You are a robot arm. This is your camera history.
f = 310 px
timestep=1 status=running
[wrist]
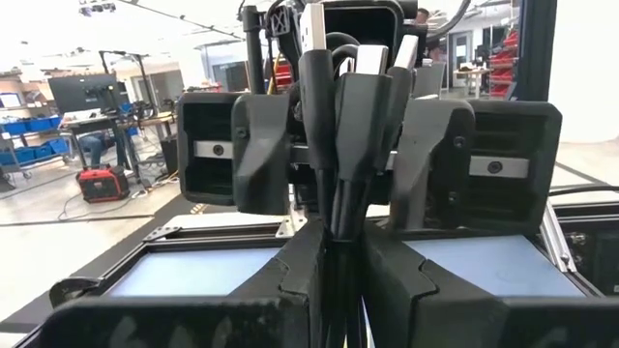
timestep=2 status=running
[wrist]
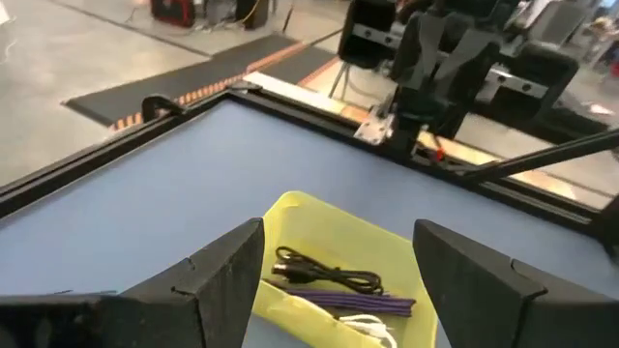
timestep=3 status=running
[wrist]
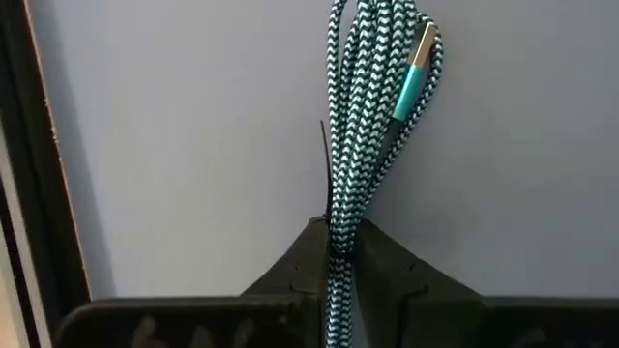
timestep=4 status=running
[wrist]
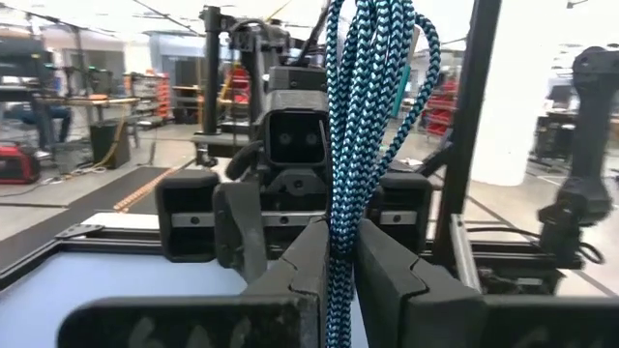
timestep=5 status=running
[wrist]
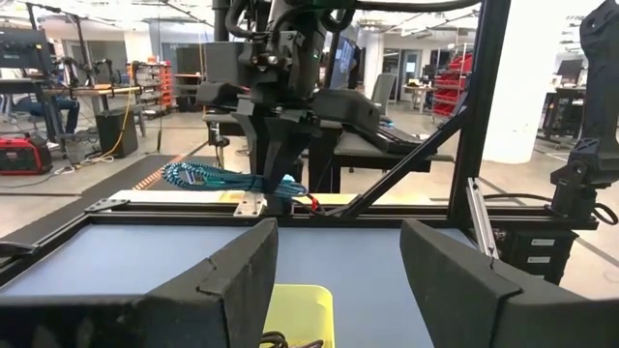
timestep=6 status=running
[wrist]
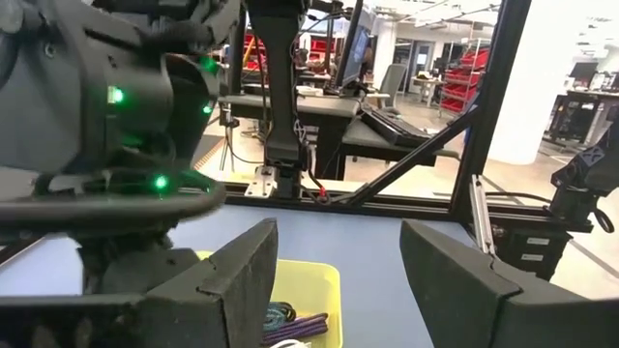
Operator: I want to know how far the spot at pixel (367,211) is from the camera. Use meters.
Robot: Roughly 0.66 m
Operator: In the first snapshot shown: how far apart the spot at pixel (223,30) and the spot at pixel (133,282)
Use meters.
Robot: Roughly 5.13 m
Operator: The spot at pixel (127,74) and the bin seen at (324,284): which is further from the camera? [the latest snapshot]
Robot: The bin seen at (324,284)
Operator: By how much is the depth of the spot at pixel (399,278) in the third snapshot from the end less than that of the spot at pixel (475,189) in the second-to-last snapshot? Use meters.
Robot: 0.52 m
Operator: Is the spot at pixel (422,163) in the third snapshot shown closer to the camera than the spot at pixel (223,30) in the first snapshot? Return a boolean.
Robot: True
